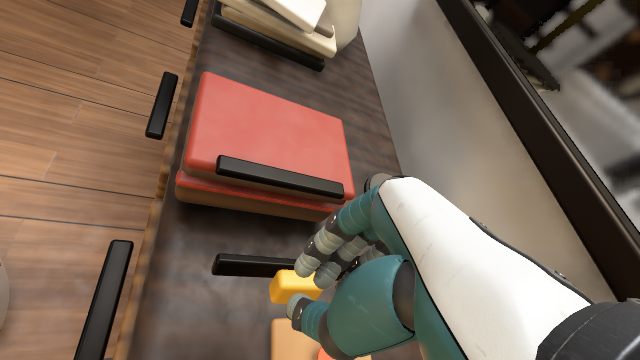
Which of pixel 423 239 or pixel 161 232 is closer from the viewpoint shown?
pixel 423 239

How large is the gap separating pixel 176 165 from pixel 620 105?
0.693 metres

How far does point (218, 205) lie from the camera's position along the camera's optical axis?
37.3cm

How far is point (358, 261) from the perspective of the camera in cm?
19.6

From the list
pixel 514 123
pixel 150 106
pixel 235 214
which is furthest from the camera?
pixel 150 106

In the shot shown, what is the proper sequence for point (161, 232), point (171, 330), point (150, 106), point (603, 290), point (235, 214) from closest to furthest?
1. point (171, 330)
2. point (161, 232)
3. point (235, 214)
4. point (603, 290)
5. point (150, 106)

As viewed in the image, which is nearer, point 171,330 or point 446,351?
point 446,351

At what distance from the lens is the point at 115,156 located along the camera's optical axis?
1.096 m

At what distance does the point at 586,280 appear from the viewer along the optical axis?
486mm

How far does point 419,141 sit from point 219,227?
69.7cm

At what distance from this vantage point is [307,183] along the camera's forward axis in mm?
340

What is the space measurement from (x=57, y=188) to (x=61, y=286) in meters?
0.328

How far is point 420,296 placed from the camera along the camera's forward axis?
0.081 meters

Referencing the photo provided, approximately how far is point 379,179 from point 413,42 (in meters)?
0.679

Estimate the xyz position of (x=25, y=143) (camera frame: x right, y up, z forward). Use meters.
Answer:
(-1.000, 0.124, 0.969)

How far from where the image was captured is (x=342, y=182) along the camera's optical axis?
39.0 centimetres

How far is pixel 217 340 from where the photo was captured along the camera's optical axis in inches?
12.15

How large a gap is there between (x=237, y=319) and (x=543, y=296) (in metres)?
0.329

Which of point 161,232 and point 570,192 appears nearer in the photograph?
point 161,232

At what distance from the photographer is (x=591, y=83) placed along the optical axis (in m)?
0.496

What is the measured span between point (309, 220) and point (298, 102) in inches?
10.68

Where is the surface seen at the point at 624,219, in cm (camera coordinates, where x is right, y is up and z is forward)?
(47.5, -6.2, 44.5)

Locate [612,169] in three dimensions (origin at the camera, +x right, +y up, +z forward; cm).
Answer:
(46.2, 1.7, 45.1)
